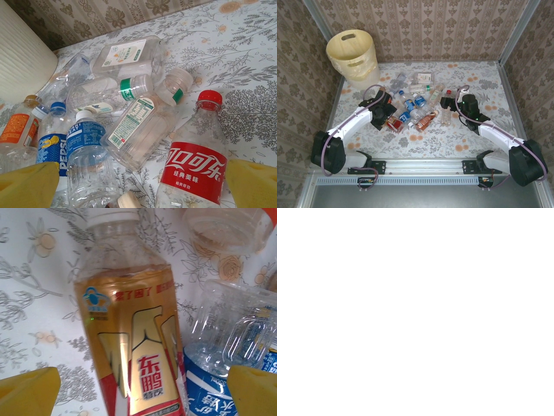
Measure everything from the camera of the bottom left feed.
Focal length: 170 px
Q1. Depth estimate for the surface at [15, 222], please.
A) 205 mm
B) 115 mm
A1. B

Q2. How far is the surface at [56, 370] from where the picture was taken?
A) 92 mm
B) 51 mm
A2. A

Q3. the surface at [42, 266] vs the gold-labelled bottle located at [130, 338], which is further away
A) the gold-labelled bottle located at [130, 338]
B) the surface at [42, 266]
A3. B

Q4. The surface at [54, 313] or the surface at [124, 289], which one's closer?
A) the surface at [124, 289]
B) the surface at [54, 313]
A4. A

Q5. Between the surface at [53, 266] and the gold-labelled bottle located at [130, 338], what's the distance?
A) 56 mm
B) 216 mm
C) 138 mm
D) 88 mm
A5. D

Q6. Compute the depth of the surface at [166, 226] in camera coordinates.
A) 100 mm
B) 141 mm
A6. B

